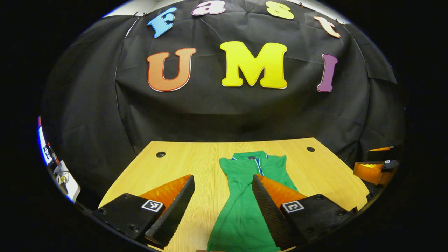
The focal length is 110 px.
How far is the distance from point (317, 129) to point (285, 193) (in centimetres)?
76.0

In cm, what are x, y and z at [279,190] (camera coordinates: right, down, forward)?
(5.9, 7.5, 8.9)

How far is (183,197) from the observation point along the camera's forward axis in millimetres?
86

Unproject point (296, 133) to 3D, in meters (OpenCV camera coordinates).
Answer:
(0.484, 0.045, 0.624)

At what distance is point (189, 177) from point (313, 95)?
0.758 m

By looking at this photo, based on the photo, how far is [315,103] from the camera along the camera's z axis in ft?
1.676

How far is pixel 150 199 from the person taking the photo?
0.212 feet

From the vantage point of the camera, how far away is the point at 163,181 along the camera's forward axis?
33.2 centimetres

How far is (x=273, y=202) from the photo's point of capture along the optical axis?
0.234 ft

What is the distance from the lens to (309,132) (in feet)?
1.955

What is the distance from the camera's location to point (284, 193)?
82 millimetres

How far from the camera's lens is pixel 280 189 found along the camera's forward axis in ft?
0.298
